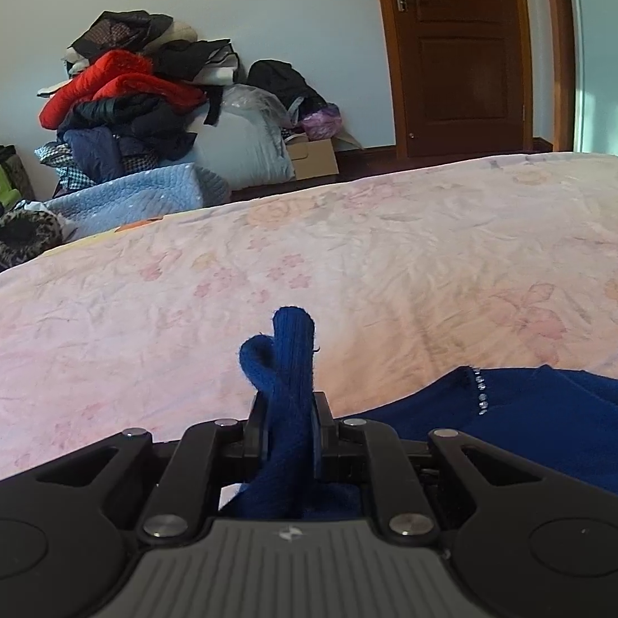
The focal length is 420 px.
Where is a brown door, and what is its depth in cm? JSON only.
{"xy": [462, 36], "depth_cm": 182.1}
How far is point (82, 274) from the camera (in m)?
0.519
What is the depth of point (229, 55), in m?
1.795
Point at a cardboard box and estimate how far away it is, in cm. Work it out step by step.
Position in the image: (314, 157)
Edges: (292, 161), (334, 155)
Apparent size = sqrt((334 - 292)**2 + (161 - 155)**2) = 42 px
True size ~ 19.4 cm
Depth = focal length * true size / apparent size = 420 * 19.4 / 42 = 194.0 cm
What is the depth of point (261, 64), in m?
1.876
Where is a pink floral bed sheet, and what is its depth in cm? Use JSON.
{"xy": [182, 294], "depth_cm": 43.8}
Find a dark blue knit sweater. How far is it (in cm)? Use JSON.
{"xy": [546, 434], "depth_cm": 22.0}
